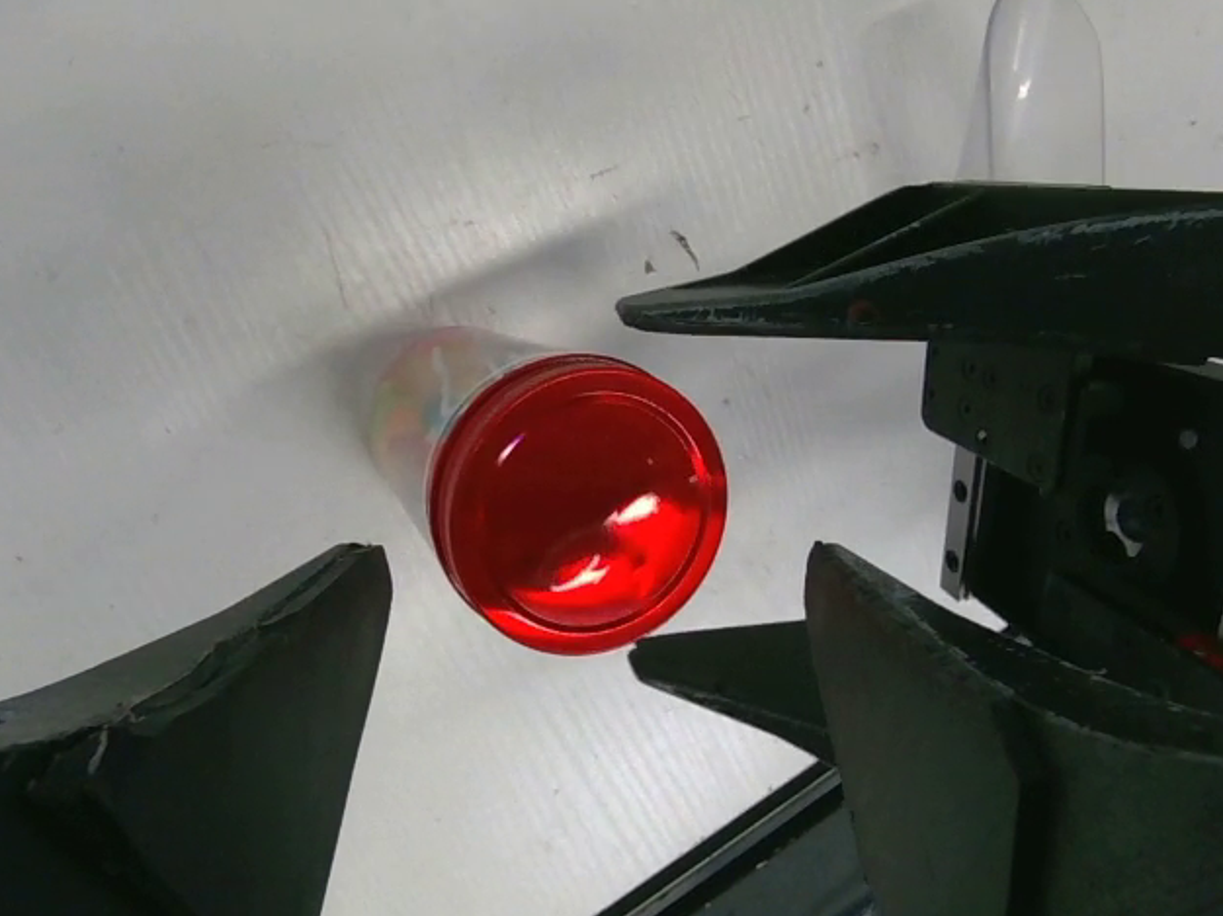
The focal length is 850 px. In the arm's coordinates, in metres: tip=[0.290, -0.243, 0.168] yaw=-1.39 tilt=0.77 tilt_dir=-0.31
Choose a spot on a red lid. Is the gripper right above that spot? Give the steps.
Red lid: at (581, 481)
Spot straight below the gripper: (548, 530)
Offset right in the picture ≈ 0.007 m
Offset up in the picture ≈ 0.010 m
Picture right, in the arm's axes = (cos(yaw), sin(yaw)) = (cos(-1.39), sin(-1.39)) = (0.180, -0.984)
Picture up, in the arm's axes = (-sin(yaw), cos(yaw)) = (0.984, 0.180)
Move = offset right × picture right + offset up × picture up = 0.007 × (0.180, -0.984) + 0.010 × (0.984, 0.180) = (0.011, -0.005) m
Goal = tip + move = (0.290, -0.243) + (0.011, -0.005) = (0.301, -0.248) m
Distance to move = √(0.011² + (-0.005)²) = 0.012 m
Lined up (within 0.02 m)? 0.012 < 0.02, so yes
